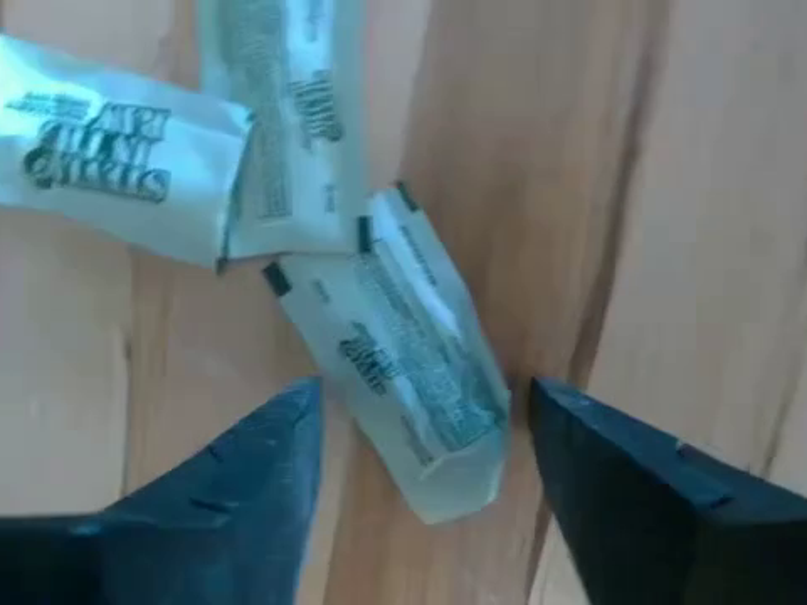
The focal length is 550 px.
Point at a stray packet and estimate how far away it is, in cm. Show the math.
Position in the image: (83, 142)
Opposite edges: (70, 218), (114, 71)
Size in the image = √((114 − 70)² + (218 − 71)²) = 153 px
Actual size ≈ 3.2 cm
Distance = focal length × actual size / size in the image = 550 × 3.2 / 153 = 11.5 cm
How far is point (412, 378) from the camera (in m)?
0.11
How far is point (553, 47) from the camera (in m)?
0.10
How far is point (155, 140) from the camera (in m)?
0.11
